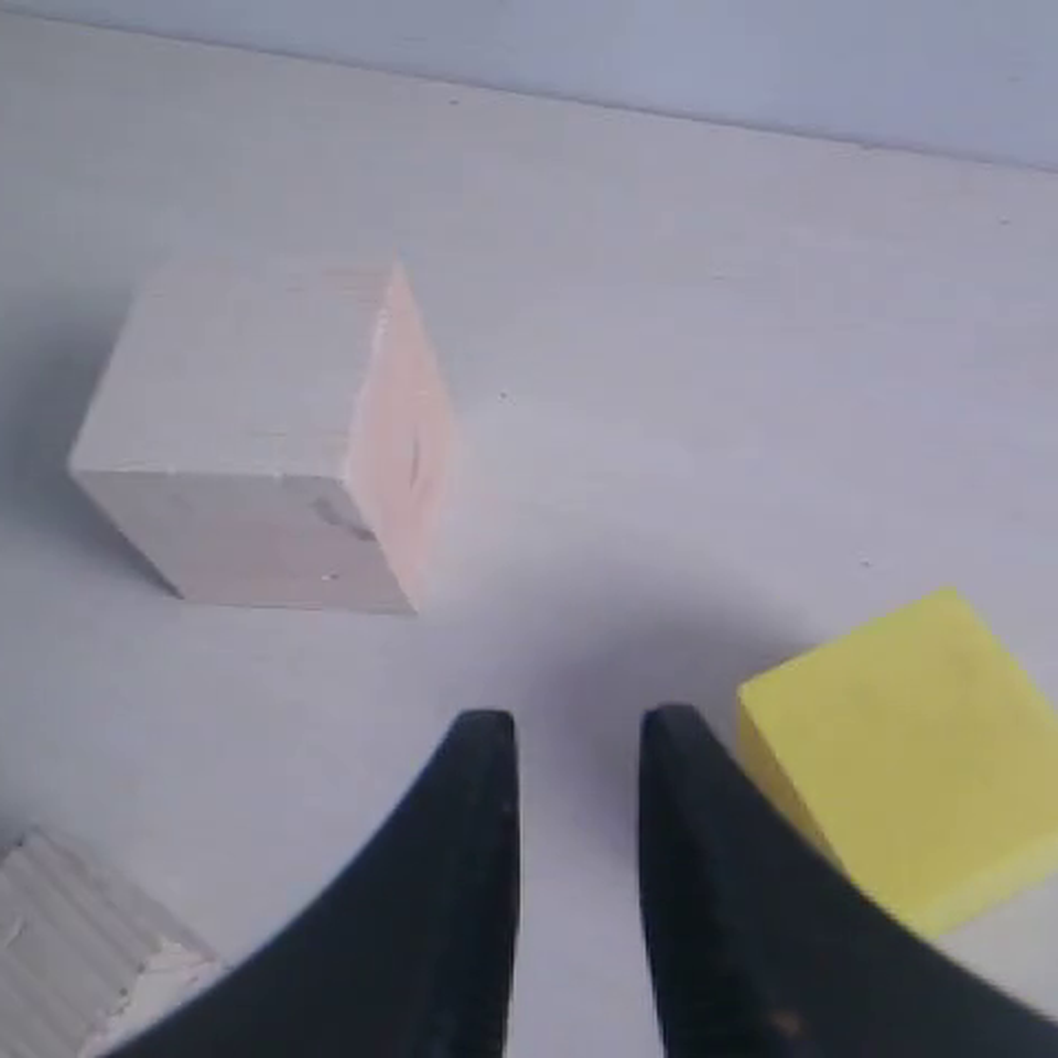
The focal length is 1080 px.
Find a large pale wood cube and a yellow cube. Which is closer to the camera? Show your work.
Large pale wood cube: at (263, 441), depth: about 29.4 cm
Yellow cube: at (904, 739), depth: about 24.8 cm
Comparison: 24.8 < 29.4
Answer: yellow cube
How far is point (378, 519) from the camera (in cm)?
31.3
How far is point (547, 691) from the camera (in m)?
0.333
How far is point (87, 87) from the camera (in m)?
0.541
